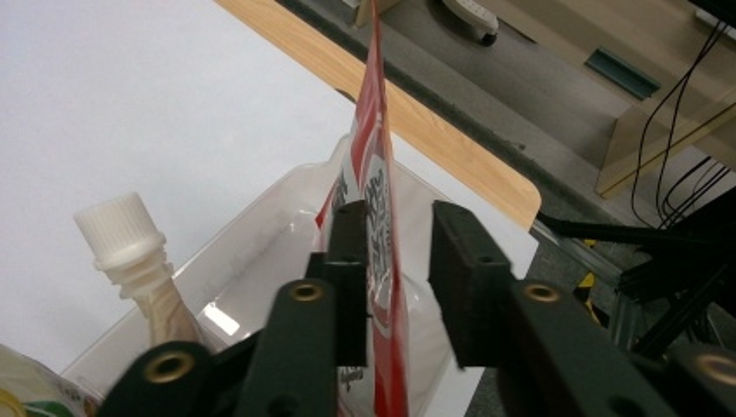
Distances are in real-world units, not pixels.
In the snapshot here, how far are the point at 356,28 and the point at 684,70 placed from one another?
1089 millimetres

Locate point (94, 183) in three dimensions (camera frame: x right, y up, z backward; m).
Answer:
(-0.199, 0.018, -0.274)

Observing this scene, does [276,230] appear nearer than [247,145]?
Yes

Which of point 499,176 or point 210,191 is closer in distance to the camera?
point 210,191

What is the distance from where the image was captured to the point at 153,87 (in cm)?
33.3

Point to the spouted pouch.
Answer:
(139,261)

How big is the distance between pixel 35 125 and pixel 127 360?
205 millimetres

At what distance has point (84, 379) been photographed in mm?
182

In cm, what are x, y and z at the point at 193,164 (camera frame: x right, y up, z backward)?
(-14.1, 3.6, -30.5)

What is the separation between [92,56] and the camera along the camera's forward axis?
13.09 inches

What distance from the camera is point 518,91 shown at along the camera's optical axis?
1588 mm

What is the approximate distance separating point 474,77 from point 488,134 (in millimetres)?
315

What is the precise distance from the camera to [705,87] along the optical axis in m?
1.021

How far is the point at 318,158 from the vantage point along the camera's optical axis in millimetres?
344

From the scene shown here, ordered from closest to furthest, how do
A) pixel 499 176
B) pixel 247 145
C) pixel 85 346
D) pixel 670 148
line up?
1. pixel 85 346
2. pixel 247 145
3. pixel 499 176
4. pixel 670 148

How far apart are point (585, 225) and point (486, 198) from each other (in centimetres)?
94.8

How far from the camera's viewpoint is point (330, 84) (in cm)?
42.7

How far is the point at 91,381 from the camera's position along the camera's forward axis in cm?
18.7
